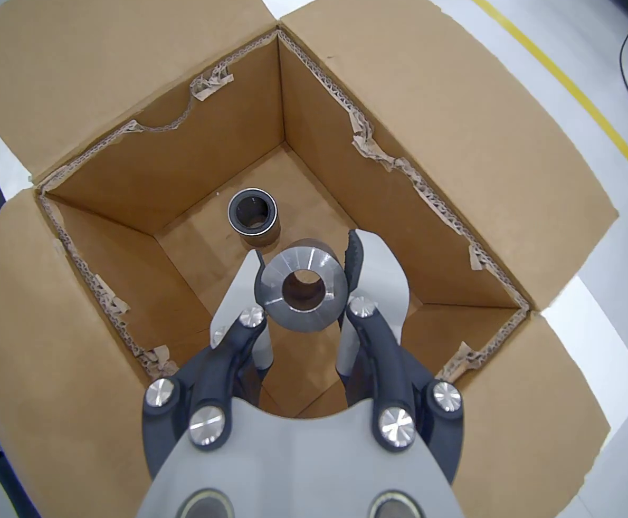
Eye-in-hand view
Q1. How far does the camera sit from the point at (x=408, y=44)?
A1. approximately 18.9 centimetres

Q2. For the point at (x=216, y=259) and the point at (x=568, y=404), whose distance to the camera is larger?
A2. the point at (x=216, y=259)

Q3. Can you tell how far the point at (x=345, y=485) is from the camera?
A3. approximately 4.8 centimetres

